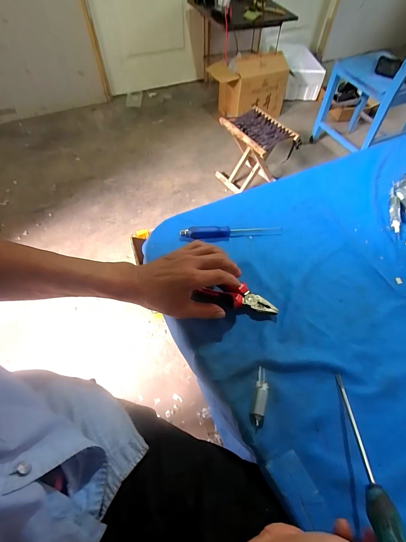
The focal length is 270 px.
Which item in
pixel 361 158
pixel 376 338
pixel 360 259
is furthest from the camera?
pixel 361 158

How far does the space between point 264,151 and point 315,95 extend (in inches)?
47.70

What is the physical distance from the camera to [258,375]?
35.4 cm

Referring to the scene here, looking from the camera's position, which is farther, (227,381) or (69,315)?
(69,315)

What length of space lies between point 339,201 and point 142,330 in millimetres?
844

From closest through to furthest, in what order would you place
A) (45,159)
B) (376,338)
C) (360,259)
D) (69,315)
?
(376,338) → (360,259) → (69,315) → (45,159)

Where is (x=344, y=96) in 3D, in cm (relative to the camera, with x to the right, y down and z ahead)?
(102.0, -120.5, 201.1)

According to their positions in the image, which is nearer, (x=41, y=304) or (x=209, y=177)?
(x=41, y=304)

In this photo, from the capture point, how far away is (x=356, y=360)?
1.214ft

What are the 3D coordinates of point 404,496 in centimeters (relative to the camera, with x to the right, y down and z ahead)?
(24.3, 27.2, 26.6)

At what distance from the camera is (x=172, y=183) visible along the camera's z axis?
5.456 ft

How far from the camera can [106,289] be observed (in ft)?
1.205

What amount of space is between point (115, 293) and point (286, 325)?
10.29 inches

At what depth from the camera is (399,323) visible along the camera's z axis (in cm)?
40.4

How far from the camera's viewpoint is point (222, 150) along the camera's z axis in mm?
1763

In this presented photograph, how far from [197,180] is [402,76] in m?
1.073

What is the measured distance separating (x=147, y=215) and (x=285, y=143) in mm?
986

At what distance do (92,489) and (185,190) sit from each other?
144.0 centimetres

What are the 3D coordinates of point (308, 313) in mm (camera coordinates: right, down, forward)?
(178, 75, 425)

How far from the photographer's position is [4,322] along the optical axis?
1129mm

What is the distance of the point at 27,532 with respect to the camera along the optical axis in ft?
0.803

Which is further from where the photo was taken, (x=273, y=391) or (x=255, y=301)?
(x=255, y=301)

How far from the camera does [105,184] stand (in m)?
1.636
